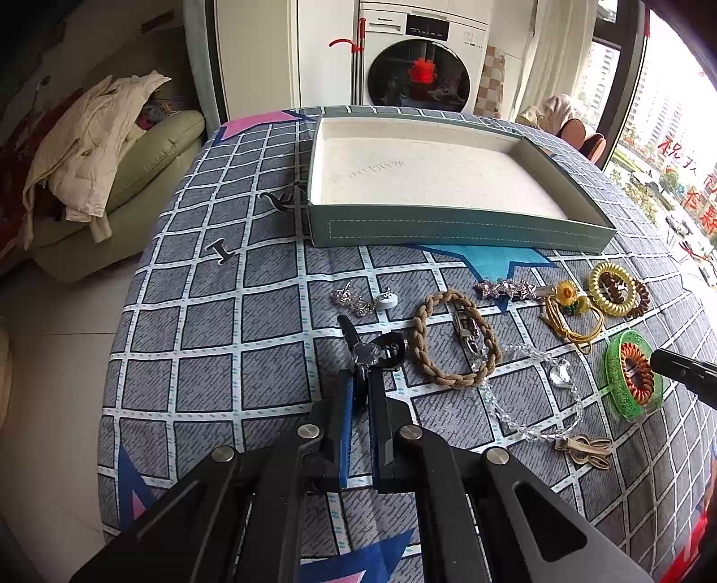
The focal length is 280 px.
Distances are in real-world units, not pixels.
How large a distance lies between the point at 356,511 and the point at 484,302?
141mm

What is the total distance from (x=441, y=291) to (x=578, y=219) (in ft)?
0.75

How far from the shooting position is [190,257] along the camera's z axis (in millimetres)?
186

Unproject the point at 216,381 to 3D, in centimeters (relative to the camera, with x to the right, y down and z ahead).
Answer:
(-8.0, 4.1, 13.4)

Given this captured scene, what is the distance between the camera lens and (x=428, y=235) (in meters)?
0.18

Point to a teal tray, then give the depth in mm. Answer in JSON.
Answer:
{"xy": [448, 227], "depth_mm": 177}

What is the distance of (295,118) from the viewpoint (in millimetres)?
363

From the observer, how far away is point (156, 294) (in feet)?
0.54

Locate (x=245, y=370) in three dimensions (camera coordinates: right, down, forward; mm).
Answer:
(-63, 34, 139)

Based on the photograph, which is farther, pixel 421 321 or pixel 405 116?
pixel 405 116

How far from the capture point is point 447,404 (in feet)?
0.42

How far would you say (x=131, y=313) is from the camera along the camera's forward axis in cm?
15.0

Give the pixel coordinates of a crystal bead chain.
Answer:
[529,404]

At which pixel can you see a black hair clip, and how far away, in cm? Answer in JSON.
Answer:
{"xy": [390, 348], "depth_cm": 13.3}

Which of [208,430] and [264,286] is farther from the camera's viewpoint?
[264,286]

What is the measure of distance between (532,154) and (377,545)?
0.44m

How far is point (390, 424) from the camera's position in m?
0.08

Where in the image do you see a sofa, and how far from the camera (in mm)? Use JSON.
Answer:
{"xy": [153, 157], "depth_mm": 554}

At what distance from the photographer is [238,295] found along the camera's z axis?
0.542ft

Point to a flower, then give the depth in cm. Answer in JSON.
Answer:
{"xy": [569, 301], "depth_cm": 16.0}

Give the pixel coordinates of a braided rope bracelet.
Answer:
(453,345)

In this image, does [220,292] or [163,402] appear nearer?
[163,402]

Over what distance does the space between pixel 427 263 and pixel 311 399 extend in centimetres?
11.4
